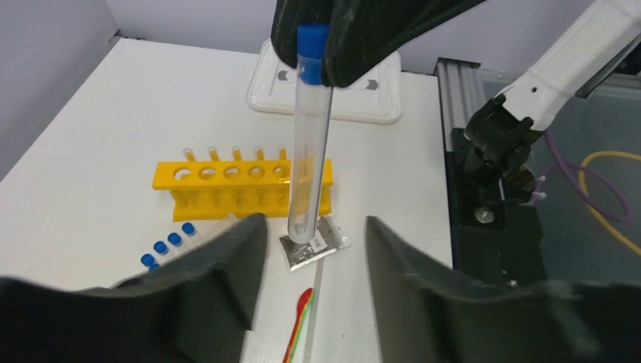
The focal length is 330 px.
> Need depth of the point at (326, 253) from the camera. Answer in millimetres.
The camera is 463 millimetres from the point at (326, 253).
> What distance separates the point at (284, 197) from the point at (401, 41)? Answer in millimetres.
Looks like 406 millimetres.
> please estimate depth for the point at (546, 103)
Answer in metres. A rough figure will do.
I'd estimate 0.40 metres.
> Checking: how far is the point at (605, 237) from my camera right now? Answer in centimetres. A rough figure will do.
It's about 50 centimetres away.
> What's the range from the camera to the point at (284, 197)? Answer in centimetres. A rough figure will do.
50 centimetres, roughly.
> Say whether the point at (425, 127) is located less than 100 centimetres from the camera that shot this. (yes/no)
yes
